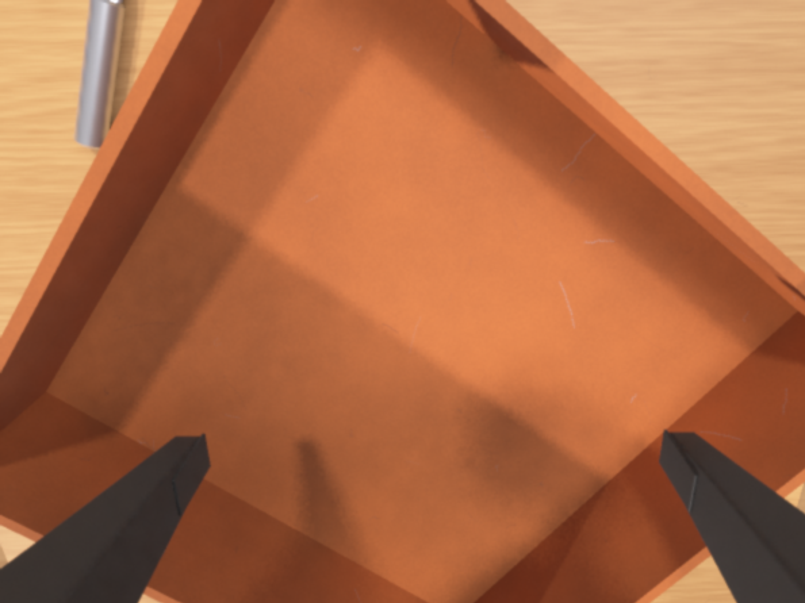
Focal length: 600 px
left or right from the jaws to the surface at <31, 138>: Left
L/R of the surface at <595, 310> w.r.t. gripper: Right
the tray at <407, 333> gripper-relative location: Left 1 centimeter, up 0 centimeters, forward 6 centimeters
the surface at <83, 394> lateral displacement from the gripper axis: Left 12 centimeters
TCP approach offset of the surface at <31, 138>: 6 centimeters
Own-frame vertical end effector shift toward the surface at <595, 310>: Up
